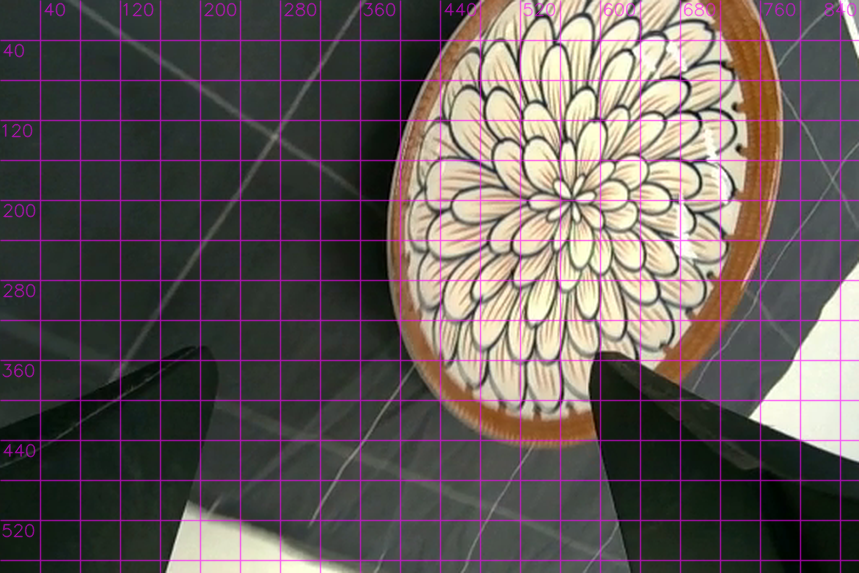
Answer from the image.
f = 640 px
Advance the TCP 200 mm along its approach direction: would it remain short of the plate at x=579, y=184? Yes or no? no
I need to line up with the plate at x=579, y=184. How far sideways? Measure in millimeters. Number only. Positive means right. +71
